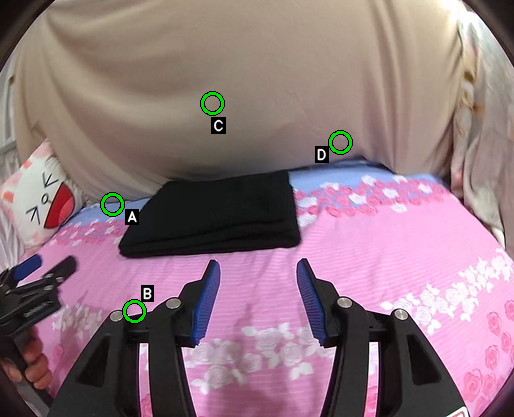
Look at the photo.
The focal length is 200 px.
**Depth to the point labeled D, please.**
15.1 inches

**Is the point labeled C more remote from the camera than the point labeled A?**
Nope

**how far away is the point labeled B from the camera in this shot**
7.6 inches

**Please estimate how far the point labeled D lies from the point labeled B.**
18.8 inches

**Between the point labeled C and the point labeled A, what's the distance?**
19.6 inches

